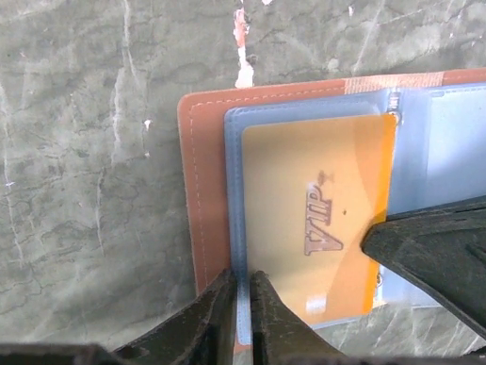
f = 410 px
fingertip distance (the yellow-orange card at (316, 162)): 4.9 centimetres
